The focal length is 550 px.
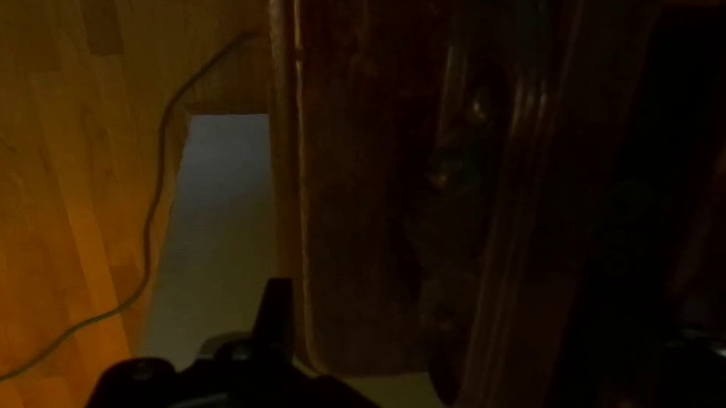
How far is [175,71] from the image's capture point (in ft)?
3.30

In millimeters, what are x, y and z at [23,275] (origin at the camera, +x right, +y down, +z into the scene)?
(-735, 155, 1155)

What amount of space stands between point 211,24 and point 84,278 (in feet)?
2.08

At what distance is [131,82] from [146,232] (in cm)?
32.5

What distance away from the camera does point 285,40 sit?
0.20 meters

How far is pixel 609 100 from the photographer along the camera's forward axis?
0.14m

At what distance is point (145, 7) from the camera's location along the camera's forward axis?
94.3cm

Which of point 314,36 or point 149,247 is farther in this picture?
point 149,247

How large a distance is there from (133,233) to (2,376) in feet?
1.75

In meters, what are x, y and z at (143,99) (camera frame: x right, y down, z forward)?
(-0.411, -0.195, 1.018)

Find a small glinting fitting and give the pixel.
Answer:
(479,110)

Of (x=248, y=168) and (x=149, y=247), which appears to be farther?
(x=149, y=247)

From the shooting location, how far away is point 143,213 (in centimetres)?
113.5

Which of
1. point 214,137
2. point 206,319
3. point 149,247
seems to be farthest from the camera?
point 149,247

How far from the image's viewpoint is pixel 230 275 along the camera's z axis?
2.054 feet

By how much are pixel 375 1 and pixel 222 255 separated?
51.7cm

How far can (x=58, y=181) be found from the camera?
3.496 feet

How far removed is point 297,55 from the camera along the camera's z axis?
0.661ft
